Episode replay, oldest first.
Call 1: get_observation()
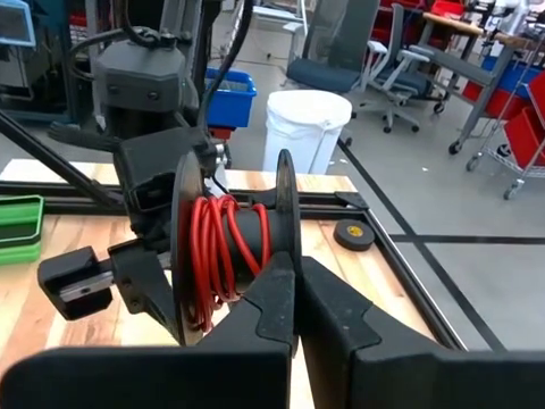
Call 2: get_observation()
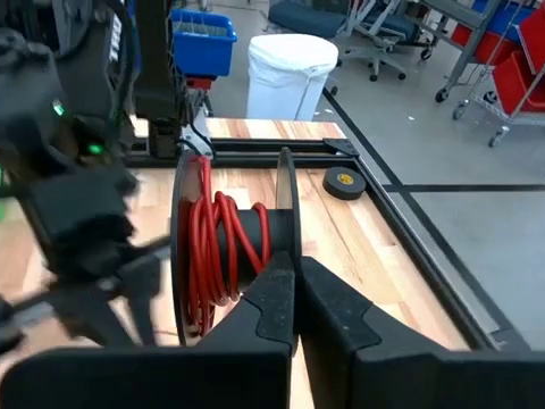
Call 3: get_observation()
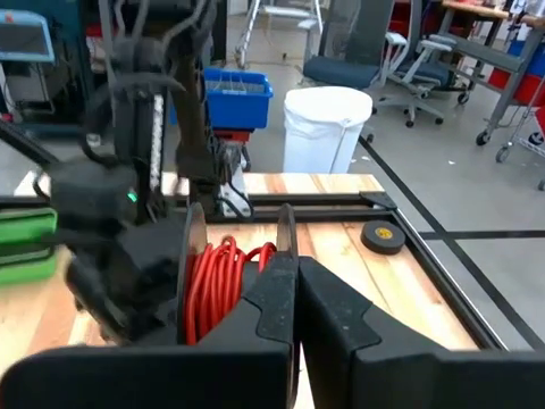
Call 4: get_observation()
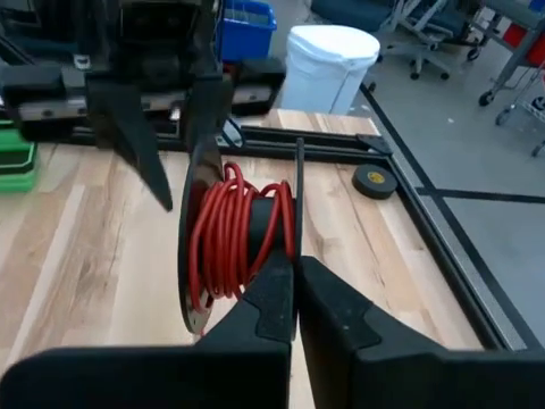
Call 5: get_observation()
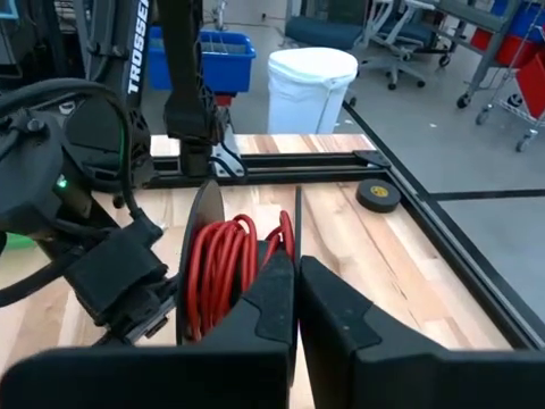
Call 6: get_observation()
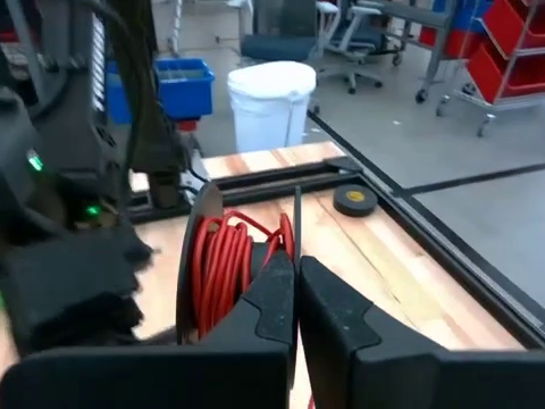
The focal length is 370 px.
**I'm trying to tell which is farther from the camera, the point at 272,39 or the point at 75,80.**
the point at 272,39

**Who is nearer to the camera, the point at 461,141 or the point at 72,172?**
the point at 72,172

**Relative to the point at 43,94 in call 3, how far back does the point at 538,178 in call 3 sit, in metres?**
about 0.52 m

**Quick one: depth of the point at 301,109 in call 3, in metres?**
about 1.74 m

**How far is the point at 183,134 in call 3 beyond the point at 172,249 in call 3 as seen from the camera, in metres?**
about 0.27 m

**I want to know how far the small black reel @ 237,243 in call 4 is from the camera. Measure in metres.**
about 0.12 m

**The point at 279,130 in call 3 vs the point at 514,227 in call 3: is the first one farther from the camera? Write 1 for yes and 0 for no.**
1

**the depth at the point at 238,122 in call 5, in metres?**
about 2.46 m

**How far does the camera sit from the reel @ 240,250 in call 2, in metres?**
about 0.12 m

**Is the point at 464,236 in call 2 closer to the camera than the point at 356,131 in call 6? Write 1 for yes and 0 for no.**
1

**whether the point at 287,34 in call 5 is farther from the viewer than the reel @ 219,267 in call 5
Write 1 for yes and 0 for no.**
1

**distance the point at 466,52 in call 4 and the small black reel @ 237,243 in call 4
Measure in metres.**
about 4.61 m

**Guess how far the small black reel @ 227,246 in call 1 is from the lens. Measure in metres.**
about 0.12 m

